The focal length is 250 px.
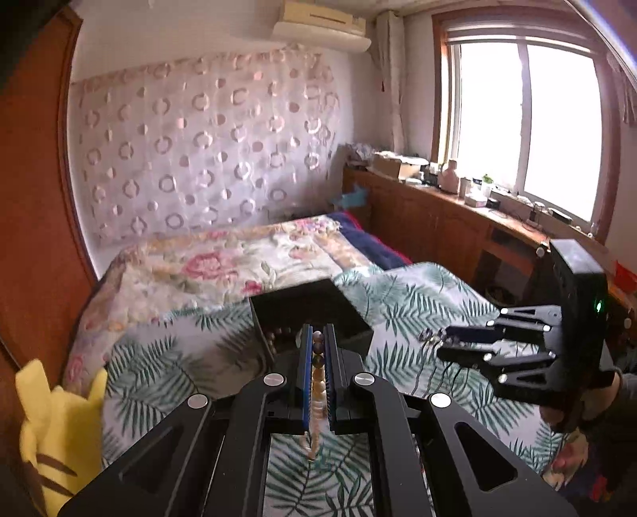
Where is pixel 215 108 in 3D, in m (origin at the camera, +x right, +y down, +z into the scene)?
(-0.805, -1.269, 1.484)

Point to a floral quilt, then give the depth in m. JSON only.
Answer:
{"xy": [223, 263], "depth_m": 1.078}

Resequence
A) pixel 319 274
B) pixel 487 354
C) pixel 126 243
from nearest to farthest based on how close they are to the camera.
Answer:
pixel 487 354, pixel 319 274, pixel 126 243

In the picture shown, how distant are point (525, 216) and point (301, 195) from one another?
1.84m

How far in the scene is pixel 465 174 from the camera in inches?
55.99

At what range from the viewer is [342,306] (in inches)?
13.77

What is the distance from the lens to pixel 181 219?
1798 mm

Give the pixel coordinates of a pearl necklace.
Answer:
(317, 394)

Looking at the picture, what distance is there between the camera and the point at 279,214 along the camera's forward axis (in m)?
2.19

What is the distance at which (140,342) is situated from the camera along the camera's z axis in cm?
30.5

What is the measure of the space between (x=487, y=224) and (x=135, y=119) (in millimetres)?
2515

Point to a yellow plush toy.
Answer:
[52, 433]

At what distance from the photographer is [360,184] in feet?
6.79

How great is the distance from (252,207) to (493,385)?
213.8cm

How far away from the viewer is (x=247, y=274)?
1.00m

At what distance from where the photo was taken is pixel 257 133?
1.74 meters

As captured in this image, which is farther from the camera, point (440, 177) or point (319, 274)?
point (440, 177)

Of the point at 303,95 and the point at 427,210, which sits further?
the point at 303,95

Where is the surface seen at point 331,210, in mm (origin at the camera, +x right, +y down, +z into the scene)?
(129, -558, 2242)

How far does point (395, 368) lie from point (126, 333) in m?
0.44
